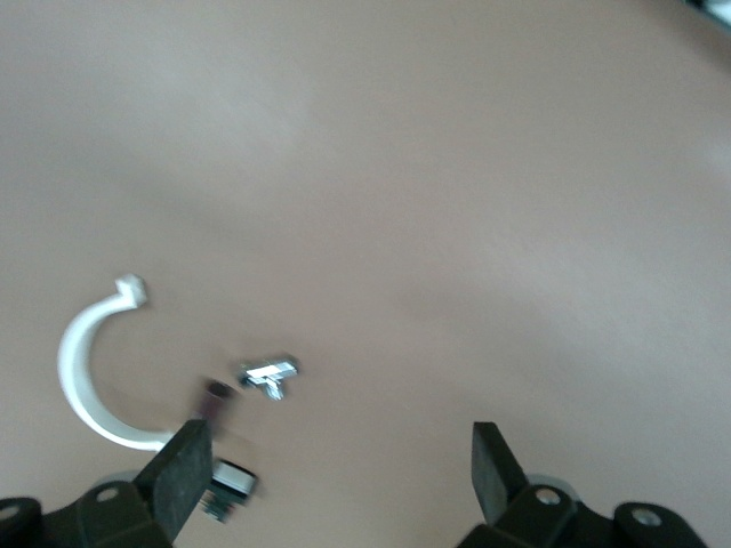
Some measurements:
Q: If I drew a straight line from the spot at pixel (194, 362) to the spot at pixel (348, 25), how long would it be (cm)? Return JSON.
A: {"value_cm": 37.1}
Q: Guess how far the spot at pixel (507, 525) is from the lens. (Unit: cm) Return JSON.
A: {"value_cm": 9.8}
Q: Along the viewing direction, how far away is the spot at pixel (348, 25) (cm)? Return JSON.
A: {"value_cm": 41.4}
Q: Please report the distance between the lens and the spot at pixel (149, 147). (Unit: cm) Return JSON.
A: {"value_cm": 43.4}
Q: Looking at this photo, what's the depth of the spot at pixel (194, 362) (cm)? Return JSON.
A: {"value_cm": 46.9}
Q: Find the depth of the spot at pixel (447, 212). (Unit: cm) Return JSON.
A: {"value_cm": 44.1}
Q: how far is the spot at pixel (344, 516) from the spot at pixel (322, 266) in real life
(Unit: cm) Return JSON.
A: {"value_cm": 28.5}
